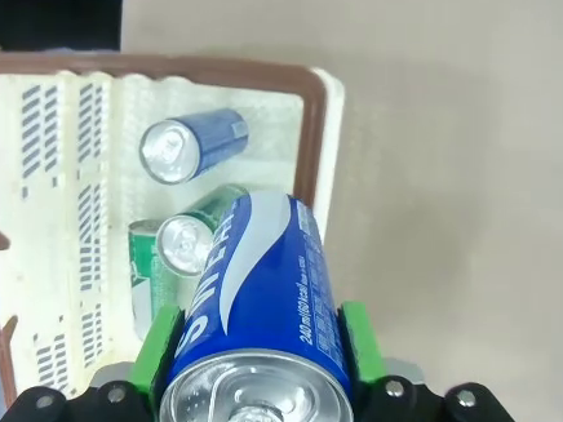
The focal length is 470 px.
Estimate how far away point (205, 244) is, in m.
0.361
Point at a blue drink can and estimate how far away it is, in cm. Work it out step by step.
Location: (182, 146)
Edge pixels: (188, 115), (200, 173)
Apparent size = sqrt((200 - 188)^2 + (173 - 115)^2) = 59 px
True size: about 4.5 cm
Distance from the camera = focal length * true size / apparent size = 470 * 4.5 / 59 = 35.8 cm
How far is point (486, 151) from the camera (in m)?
0.394
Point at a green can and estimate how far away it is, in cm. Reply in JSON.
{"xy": [185, 234], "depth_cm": 36.6}
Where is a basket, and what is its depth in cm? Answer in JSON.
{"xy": [61, 120], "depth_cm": 41.4}
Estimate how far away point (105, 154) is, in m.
0.500
